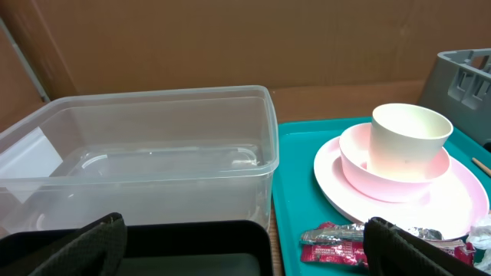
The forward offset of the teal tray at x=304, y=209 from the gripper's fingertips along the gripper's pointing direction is sixteen centimetres.
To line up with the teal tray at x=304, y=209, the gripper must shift right.
